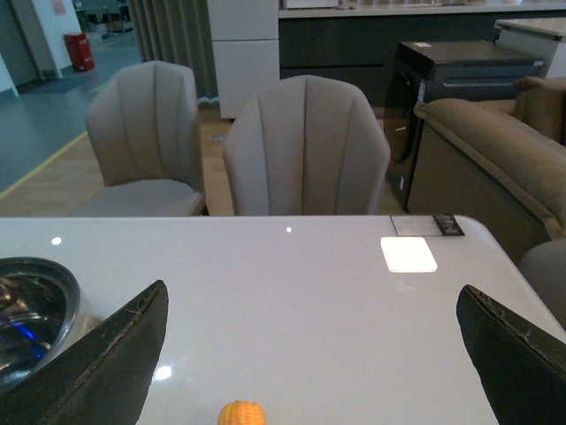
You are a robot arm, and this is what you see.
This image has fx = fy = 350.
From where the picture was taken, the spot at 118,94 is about 1310 millimetres away.
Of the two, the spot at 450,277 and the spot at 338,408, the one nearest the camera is the spot at 338,408.
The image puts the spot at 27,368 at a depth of 435 millimetres.
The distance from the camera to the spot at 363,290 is 598 millimetres.
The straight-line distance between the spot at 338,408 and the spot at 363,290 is 216 millimetres.
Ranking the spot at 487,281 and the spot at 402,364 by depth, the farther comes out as the spot at 487,281.
